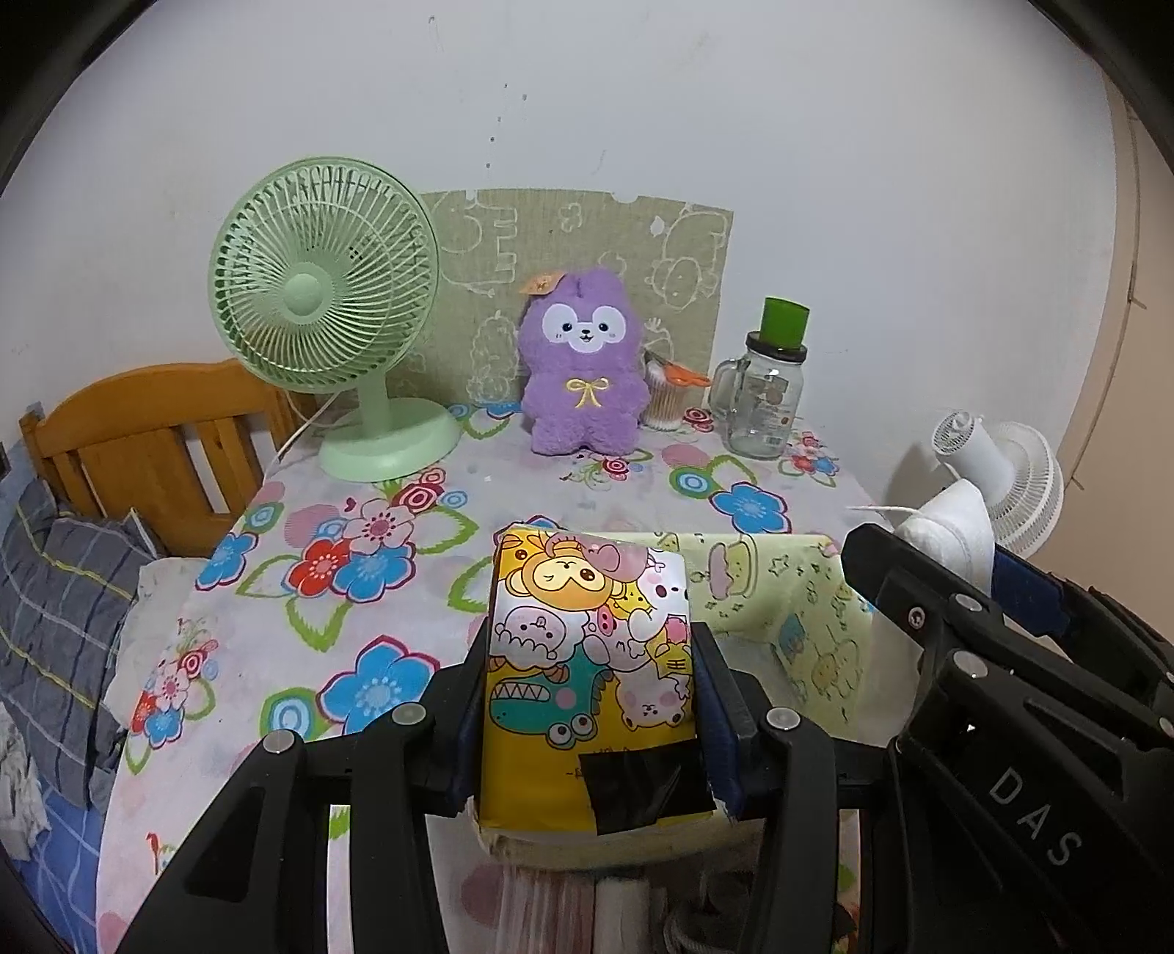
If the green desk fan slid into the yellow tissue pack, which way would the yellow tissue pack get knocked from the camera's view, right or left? Right.
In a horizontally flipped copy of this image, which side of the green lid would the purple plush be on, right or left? Right.
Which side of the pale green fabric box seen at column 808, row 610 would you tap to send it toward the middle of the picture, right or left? Right.
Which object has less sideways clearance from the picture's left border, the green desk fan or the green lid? The green desk fan.
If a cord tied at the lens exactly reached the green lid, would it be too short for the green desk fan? No.
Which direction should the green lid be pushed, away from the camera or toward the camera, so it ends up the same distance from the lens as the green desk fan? Toward the camera.
